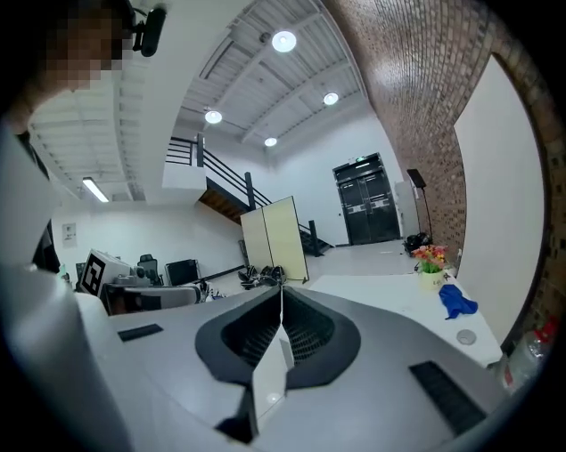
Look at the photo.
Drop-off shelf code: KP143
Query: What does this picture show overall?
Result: A fisheye view from a gripper shows a bright indoor room with a staircase, dark double doors, a curved brick wall and a white table holding a pot of colourful flowers and a blue cloth-like item.
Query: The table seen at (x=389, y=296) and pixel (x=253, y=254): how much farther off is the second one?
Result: 312 cm
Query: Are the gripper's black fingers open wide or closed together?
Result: Closed or nearly closed
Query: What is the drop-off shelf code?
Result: The drop-off shelf code is KP143.
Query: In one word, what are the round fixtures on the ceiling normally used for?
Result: Lighting
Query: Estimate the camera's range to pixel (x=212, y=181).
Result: 343 cm
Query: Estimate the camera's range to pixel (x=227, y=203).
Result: 405 cm
